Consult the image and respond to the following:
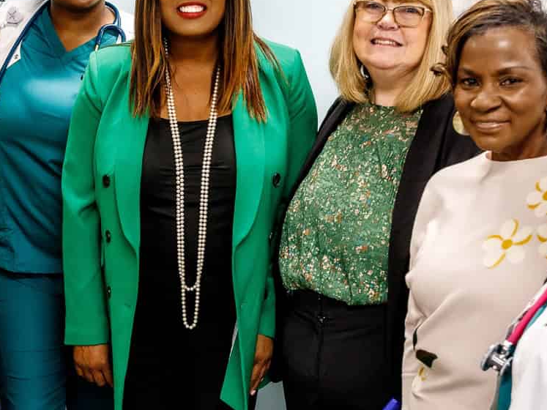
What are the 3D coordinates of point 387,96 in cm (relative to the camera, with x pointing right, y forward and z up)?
(22, 188, 21)

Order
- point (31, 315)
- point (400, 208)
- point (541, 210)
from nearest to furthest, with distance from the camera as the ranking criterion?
point (541, 210) < point (400, 208) < point (31, 315)

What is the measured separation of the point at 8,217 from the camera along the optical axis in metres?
2.19

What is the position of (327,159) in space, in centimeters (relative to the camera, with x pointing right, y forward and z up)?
(10, 190, 9)

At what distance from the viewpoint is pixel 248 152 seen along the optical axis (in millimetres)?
1985

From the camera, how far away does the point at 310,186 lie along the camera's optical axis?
188cm

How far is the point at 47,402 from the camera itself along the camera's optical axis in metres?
2.26

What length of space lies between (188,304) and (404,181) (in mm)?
544

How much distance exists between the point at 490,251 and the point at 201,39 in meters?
0.85

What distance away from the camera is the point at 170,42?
6.70 ft

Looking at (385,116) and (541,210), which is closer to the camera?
(541,210)

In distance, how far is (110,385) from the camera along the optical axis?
2.20 m

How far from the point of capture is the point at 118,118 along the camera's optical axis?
200cm

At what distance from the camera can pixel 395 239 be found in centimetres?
174

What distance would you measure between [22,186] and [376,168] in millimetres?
849

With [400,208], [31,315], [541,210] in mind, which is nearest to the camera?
[541,210]

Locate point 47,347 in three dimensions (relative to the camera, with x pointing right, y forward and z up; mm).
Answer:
(-534, 2224, -336)

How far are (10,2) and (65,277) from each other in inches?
30.4

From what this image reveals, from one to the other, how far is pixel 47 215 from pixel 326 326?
29.3 inches

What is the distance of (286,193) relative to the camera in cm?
205

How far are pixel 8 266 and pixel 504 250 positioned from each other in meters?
1.20

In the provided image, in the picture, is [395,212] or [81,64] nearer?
[395,212]

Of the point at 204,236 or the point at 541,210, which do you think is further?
the point at 204,236
